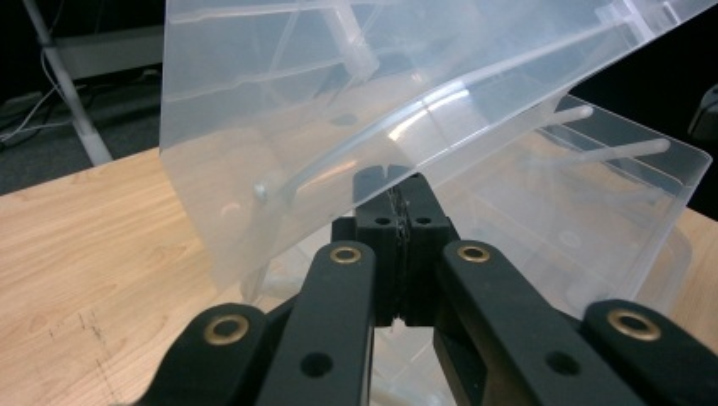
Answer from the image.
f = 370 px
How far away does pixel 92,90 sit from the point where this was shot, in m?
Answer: Approximately 1.757 m.
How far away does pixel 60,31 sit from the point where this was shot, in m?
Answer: Approximately 1.449 m.
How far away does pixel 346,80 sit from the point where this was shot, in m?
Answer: Approximately 0.103 m.
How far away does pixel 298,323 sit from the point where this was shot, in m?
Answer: Approximately 0.058 m.
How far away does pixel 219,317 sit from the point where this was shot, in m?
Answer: Approximately 0.061 m.
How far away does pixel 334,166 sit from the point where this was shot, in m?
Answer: Approximately 0.098 m.
